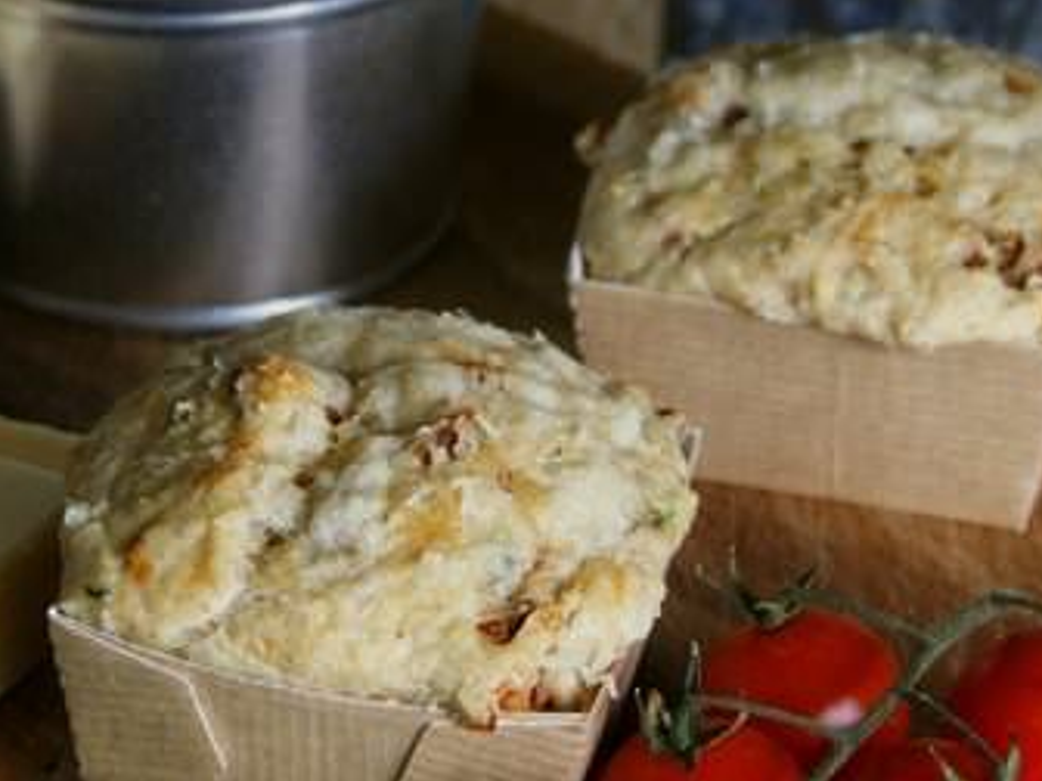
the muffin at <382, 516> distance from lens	69.3 centimeters
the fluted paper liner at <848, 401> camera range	77.9 centimeters
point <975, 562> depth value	78.0 centimeters
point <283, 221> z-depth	83.8 centimeters
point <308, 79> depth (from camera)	82.6 centimeters
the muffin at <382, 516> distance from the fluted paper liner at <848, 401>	11.6 centimeters
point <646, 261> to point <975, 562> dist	7.5 centimeters
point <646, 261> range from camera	77.5 centimeters
